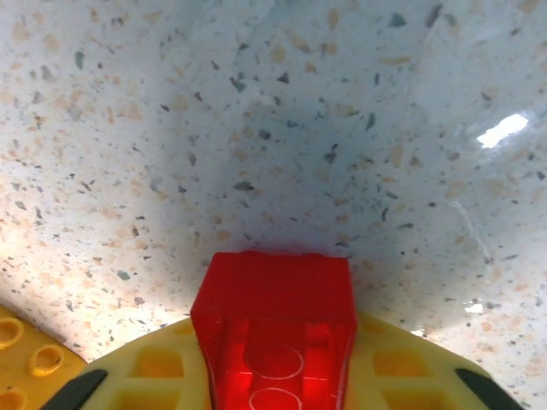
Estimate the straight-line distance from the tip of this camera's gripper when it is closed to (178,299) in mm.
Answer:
32

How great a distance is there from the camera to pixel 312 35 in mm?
60

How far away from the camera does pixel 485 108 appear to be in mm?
61

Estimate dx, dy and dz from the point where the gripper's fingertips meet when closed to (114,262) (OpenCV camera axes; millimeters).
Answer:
(-48, -19, 4)

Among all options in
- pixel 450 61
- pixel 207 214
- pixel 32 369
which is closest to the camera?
pixel 450 61

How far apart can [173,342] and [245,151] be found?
45 millimetres

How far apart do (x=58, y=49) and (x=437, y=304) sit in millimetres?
105

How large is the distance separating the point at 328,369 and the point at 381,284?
27mm

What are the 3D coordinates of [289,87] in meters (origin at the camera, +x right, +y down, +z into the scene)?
(0.003, -0.024, 0.065)

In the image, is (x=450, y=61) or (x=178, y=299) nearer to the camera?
(x=450, y=61)

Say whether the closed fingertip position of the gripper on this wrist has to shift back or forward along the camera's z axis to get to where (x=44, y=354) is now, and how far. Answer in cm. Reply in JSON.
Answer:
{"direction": "forward", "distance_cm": 2.3}

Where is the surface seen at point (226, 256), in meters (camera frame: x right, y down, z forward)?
(-0.012, 0.012, 0.084)

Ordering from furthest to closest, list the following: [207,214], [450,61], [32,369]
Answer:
1. [32,369]
2. [207,214]
3. [450,61]

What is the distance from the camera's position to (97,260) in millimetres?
98

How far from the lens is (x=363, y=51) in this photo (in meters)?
0.06

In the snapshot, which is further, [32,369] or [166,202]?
[32,369]

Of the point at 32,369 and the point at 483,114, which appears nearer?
the point at 483,114

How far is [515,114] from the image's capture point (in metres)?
0.06

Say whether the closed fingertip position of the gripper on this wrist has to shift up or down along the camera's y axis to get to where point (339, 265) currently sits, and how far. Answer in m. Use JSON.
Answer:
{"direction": "up", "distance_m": 0.021}

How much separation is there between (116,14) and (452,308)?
0.331 ft

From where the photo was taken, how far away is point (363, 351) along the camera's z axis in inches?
2.73

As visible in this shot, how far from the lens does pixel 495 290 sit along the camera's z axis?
80mm

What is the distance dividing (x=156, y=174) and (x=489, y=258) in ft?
0.26

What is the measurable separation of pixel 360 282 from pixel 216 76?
0.194ft

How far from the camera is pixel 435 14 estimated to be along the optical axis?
0.06 m

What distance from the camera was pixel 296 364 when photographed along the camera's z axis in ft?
0.26

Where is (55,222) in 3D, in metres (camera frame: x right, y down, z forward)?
(-0.061, 0.004, 0.093)
